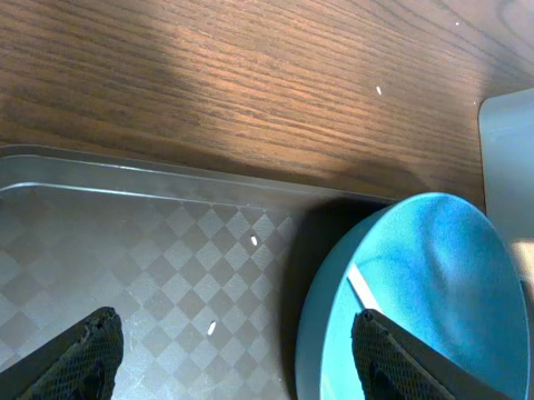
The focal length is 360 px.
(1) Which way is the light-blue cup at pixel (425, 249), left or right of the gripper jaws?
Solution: Right.
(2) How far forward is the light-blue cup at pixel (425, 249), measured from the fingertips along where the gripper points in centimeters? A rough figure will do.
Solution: 16 centimetres.
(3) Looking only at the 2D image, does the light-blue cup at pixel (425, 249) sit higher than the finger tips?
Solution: Yes.
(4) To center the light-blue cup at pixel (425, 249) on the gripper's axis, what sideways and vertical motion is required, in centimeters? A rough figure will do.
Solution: Right: 14 centimetres and down: 8 centimetres.
